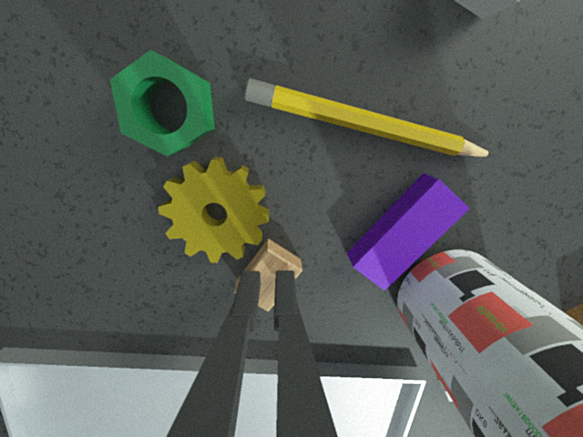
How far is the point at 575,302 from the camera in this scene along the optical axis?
0.205 meters

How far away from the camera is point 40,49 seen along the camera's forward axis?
138mm

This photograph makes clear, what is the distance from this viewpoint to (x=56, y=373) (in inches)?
7.86

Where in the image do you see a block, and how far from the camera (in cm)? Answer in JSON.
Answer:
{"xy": [269, 267], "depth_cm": 16.6}

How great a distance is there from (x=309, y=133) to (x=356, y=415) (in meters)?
0.217

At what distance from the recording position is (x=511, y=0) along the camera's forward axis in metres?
0.121

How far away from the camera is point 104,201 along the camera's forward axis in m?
0.164

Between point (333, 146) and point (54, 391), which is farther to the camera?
point (54, 391)

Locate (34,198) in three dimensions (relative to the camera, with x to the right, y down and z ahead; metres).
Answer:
(-0.143, -0.011, 0.162)

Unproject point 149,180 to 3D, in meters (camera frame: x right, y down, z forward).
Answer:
(-0.079, -0.021, 0.161)

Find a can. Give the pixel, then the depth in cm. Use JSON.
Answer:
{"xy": [496, 347], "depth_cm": 11.7}

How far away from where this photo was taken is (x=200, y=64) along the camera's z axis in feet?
0.470

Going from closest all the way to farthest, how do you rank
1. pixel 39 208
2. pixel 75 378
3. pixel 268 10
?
pixel 268 10 < pixel 39 208 < pixel 75 378

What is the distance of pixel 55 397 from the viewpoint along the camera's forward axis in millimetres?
207

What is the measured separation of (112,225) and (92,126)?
55 millimetres

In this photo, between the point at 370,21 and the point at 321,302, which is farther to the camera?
the point at 321,302

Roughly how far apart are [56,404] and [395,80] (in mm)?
309

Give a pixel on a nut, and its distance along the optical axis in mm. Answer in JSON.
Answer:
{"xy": [138, 104], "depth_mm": 135}

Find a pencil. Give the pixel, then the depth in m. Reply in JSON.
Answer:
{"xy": [359, 119], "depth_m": 0.146}

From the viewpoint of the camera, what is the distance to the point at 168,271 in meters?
0.181

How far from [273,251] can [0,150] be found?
0.501 feet

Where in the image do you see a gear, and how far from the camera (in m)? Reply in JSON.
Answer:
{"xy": [199, 218], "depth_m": 0.159}
